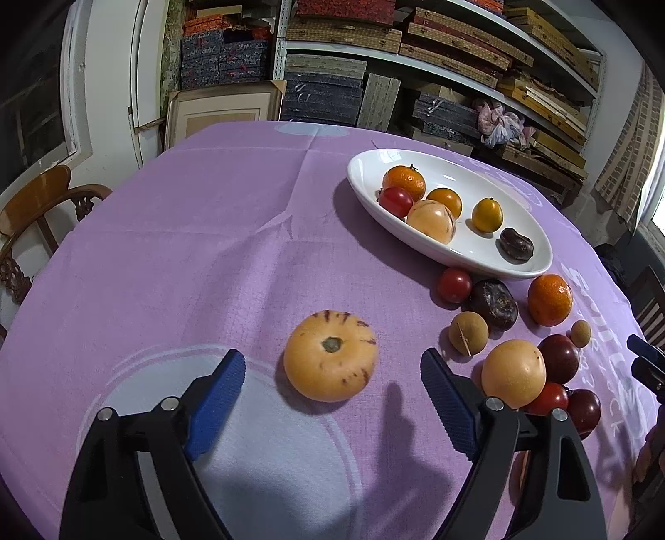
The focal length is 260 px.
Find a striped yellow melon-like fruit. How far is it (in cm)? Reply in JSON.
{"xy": [331, 355], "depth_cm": 10.9}
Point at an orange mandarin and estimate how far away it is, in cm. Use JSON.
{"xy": [550, 299], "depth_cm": 15.7}
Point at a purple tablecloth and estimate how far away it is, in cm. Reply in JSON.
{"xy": [200, 258], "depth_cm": 18.3}
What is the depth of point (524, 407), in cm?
11.7
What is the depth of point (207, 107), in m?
0.946
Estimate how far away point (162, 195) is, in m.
0.245
